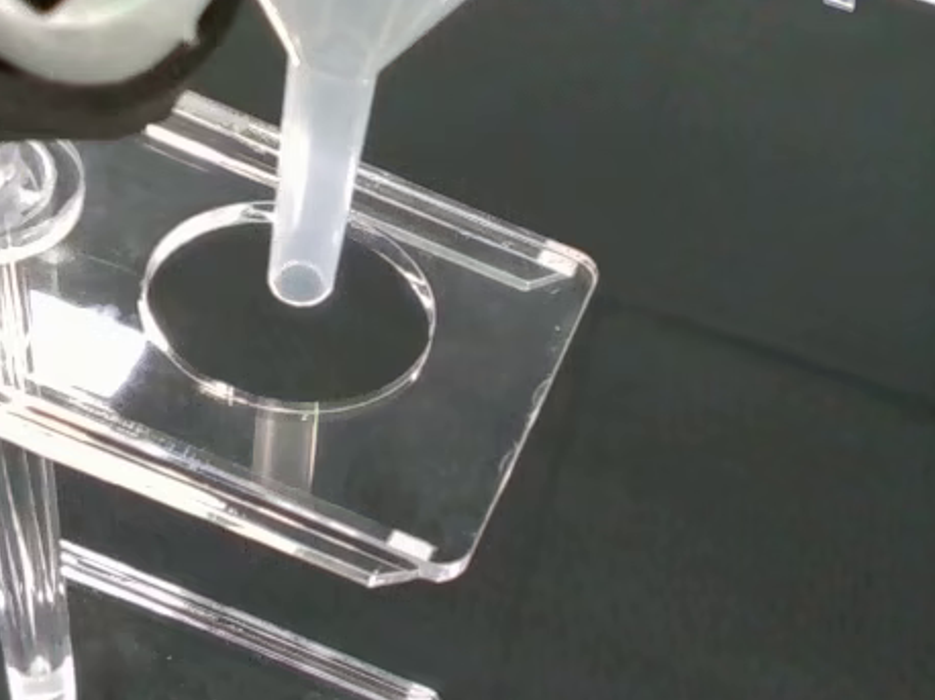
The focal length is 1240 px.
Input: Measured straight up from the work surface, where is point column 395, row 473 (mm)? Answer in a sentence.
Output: Its height is 184 millimeters.
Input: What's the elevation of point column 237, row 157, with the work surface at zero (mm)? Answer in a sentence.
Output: It's 185 millimeters up.
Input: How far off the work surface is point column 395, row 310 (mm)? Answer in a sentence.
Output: It's 184 millimeters up.
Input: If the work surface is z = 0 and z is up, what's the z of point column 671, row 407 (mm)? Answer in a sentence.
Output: It's 0 millimeters up.
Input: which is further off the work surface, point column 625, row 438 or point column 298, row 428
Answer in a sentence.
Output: It's point column 298, row 428.
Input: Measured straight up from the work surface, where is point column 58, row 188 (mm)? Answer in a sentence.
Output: Its height is 185 millimeters.
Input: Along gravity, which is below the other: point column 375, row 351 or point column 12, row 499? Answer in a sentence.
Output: It's point column 12, row 499.
